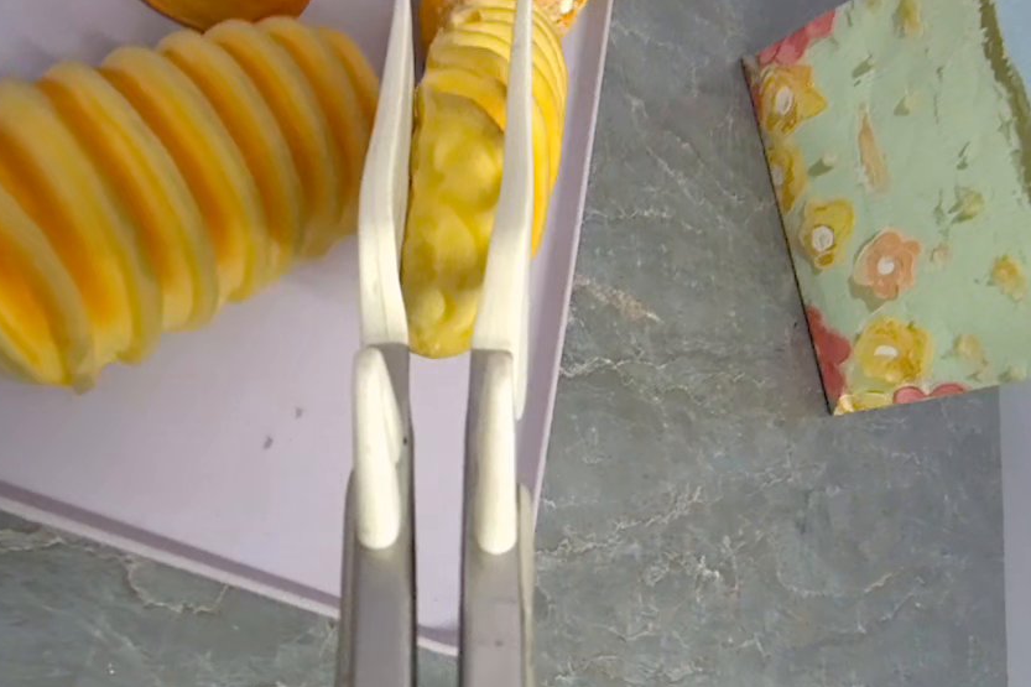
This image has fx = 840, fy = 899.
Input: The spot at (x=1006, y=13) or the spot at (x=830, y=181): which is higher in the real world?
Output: spot at (x=1006, y=13)
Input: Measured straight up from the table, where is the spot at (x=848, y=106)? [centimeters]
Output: 5.2
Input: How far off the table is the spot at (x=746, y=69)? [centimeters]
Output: 0.0
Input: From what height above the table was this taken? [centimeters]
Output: 22.9
